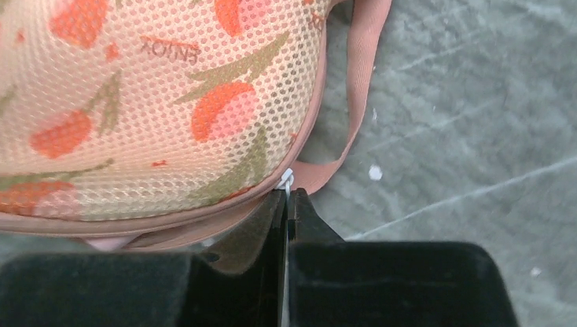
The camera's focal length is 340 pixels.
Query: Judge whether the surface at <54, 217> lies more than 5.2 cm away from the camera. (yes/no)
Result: yes
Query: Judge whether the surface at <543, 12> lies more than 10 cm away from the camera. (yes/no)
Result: yes
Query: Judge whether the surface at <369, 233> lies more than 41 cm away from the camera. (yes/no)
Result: no
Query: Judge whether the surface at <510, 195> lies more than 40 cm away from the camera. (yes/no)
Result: no
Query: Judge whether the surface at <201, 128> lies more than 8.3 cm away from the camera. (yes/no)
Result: yes
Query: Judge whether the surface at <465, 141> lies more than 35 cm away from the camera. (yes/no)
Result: no
